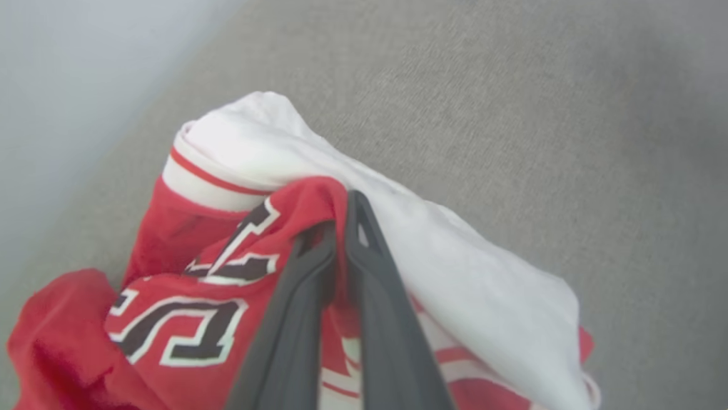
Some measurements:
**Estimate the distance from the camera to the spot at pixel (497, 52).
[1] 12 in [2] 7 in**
1

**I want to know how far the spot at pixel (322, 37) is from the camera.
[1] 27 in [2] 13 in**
2

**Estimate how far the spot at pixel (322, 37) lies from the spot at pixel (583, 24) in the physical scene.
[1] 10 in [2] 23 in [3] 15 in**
1

